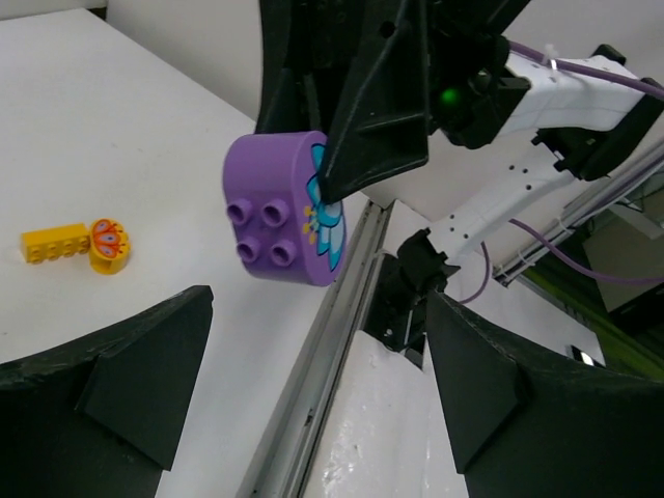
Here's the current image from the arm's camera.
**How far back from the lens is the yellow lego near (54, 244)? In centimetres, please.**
Close to 45.0 cm.

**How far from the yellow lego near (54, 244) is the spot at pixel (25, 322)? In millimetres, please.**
Straight line: 89 mm.

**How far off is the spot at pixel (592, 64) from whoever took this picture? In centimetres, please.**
It's 38.9 cm away.

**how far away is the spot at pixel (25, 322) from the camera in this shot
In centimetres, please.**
It's roughly 41.2 cm from the lens.

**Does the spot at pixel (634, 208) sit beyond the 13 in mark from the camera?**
yes

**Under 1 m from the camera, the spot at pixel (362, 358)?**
yes

